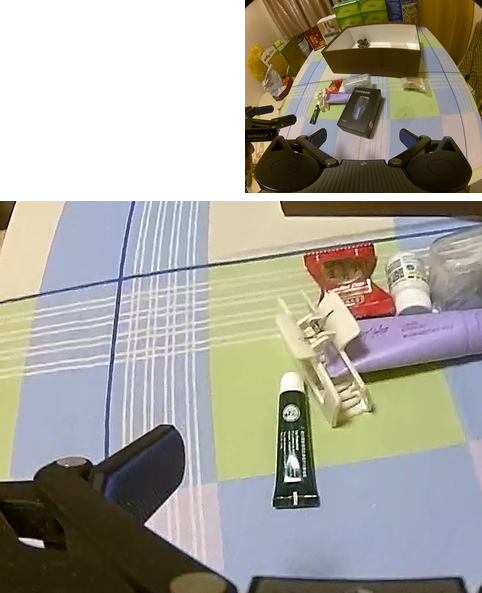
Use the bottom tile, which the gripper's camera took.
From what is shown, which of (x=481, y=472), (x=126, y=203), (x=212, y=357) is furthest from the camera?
(x=126, y=203)

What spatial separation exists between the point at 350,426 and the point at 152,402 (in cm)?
13.3

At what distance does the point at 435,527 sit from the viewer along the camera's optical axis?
279mm

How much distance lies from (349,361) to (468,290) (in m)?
0.097

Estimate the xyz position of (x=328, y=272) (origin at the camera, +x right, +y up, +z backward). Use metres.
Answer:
(0.058, 0.083, -0.353)

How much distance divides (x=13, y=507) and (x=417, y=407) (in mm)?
269

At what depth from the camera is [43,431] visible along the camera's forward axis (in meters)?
0.371

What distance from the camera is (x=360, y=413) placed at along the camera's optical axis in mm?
324

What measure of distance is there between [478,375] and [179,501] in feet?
0.657

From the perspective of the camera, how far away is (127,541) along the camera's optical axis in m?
0.079

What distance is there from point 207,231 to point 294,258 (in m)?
0.080

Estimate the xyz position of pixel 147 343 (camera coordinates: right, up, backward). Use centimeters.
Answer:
(-6.8, 3.6, -38.7)

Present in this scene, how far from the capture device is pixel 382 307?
0.338 metres

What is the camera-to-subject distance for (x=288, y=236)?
40.7 centimetres

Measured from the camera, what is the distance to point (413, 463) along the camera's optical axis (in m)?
0.301

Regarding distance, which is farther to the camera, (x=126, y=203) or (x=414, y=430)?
(x=126, y=203)

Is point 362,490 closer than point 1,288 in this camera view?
Yes

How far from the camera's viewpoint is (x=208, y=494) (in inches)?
12.73

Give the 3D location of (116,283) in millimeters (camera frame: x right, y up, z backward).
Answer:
(-101, 86, -419)

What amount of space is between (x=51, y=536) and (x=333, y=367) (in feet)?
0.809

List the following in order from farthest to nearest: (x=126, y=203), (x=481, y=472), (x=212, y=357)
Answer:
(x=126, y=203), (x=212, y=357), (x=481, y=472)

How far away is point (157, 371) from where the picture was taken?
0.375 metres

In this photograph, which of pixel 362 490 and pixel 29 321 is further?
pixel 29 321
